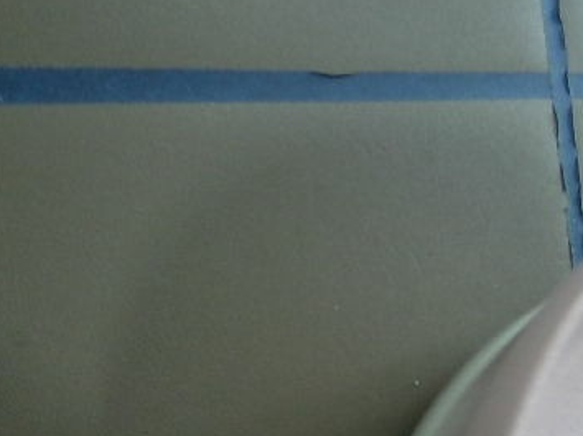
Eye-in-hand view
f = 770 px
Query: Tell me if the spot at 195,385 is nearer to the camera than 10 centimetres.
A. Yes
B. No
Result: B. No
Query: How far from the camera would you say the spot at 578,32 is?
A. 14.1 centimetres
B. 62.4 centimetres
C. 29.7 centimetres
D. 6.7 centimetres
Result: C. 29.7 centimetres
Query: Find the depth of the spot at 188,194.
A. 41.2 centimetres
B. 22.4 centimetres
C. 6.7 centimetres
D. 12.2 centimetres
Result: B. 22.4 centimetres
